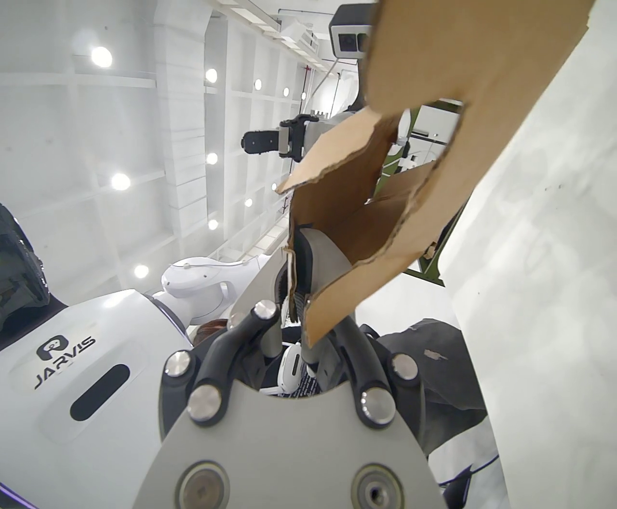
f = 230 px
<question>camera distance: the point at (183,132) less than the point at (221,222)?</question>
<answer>Yep</answer>
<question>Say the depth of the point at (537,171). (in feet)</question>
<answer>Roughly 0.9 feet</answer>
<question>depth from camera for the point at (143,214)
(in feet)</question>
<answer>Roughly 12.4 feet</answer>
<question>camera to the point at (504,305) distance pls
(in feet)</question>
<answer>Roughly 0.9 feet</answer>
